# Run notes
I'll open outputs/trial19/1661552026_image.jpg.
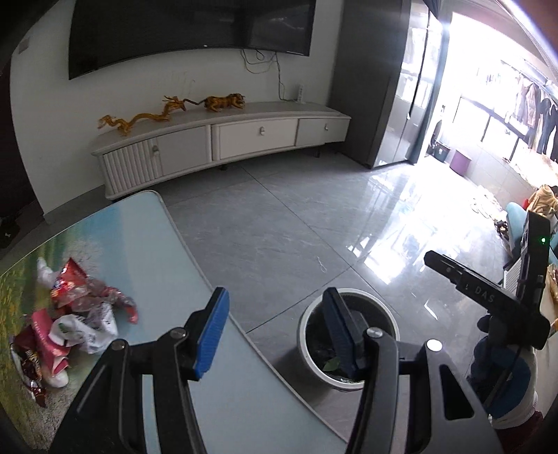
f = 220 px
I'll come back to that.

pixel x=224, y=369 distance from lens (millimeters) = 186
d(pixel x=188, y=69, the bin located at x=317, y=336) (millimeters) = 1426
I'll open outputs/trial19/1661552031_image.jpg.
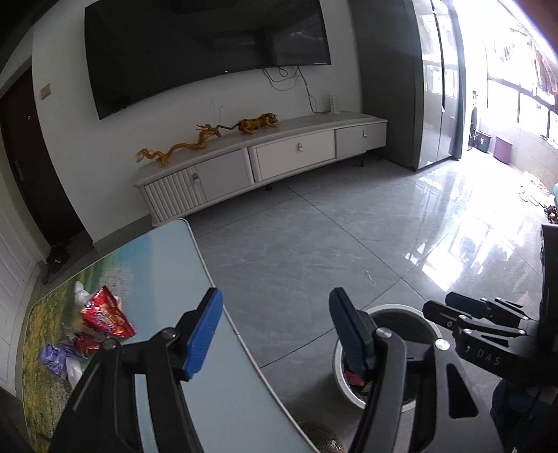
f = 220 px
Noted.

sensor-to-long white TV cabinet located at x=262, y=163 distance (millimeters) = 1179
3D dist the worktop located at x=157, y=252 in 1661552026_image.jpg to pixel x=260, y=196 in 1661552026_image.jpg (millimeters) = 941
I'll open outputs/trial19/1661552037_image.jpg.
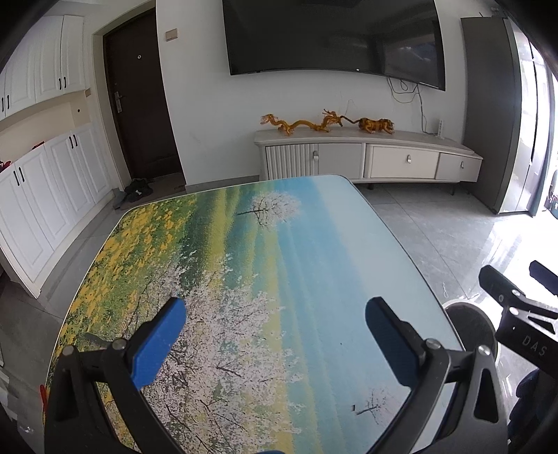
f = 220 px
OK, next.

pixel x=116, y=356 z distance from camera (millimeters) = 53
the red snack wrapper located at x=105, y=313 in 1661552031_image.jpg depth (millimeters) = 209
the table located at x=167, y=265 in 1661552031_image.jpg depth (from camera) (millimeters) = 323
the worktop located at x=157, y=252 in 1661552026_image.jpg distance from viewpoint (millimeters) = 279
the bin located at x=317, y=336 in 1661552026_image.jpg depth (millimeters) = 573
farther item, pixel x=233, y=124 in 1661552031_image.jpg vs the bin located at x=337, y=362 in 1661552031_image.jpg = pixel x=233, y=124 in 1661552031_image.jpg
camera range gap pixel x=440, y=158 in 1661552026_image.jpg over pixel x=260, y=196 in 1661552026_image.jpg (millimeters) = 1334
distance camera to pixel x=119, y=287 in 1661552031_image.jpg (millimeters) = 294
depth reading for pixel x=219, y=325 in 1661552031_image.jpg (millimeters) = 233
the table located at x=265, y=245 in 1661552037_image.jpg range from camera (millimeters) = 323
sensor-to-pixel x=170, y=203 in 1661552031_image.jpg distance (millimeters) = 1037
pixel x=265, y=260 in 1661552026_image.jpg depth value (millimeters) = 876
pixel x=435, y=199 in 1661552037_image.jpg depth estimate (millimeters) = 1259
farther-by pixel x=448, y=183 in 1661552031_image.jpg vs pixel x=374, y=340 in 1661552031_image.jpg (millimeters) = 1189
